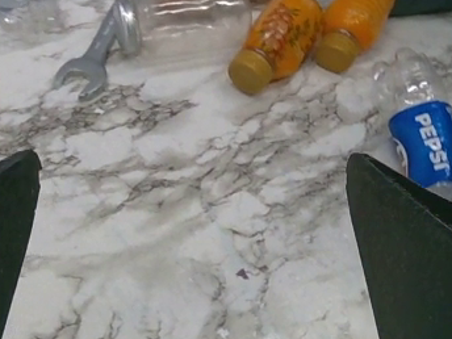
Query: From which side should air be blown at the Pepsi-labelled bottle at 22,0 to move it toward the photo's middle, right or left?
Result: left
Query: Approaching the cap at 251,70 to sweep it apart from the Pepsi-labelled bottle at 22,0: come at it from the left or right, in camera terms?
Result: left
